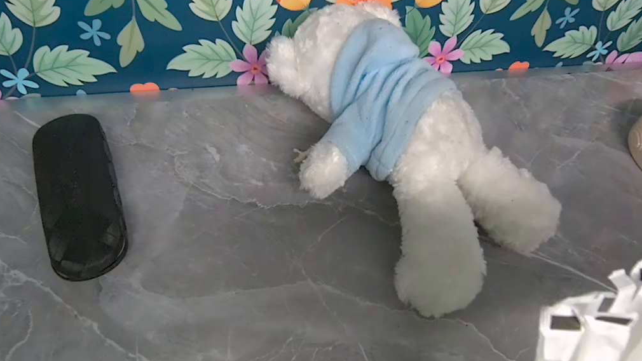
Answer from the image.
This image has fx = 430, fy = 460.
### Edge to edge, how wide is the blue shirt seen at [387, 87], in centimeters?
9.2

